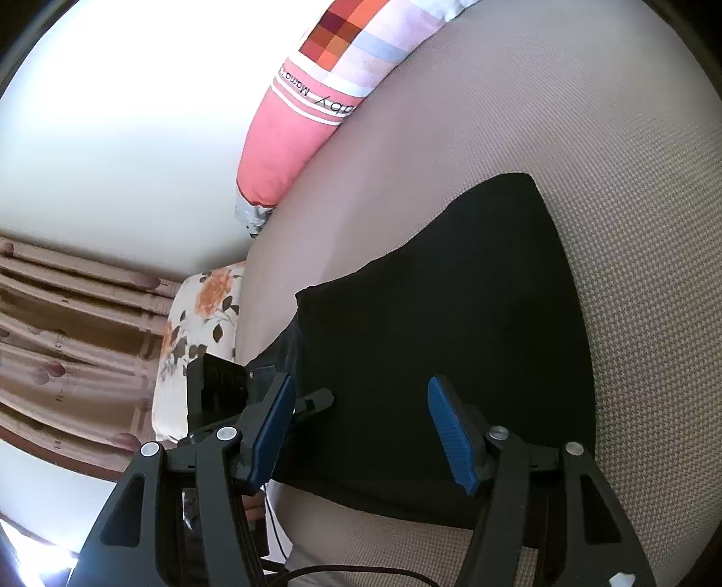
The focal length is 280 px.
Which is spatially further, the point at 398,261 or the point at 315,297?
the point at 315,297

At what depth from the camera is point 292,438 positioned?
0.287 metres

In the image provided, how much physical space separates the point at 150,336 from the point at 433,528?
1177mm

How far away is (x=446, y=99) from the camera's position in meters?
0.216

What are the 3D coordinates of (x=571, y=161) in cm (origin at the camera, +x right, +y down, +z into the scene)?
(13.3, -9.0, 11.7)

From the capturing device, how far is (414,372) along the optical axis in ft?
0.616

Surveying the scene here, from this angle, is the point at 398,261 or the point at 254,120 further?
the point at 254,120

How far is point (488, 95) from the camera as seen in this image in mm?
174

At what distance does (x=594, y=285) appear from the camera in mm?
104

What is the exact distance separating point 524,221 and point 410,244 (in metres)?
0.097

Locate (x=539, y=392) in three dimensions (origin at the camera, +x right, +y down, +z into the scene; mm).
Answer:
(93, 44, 115)

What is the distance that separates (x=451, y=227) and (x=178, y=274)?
1257 mm

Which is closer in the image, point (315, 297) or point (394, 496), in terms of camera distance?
point (394, 496)

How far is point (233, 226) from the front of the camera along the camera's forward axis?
32.17 inches

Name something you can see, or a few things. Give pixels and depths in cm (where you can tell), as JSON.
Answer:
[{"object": "pants", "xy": [451, 325], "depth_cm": 17.1}, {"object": "striped curtain", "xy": [68, 325]}, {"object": "mattress", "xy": [587, 136]}, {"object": "floral cushion", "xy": [194, 325], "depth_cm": 76.7}]

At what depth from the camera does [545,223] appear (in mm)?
129

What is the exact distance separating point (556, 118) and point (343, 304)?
0.823 feet

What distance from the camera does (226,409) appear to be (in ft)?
0.840
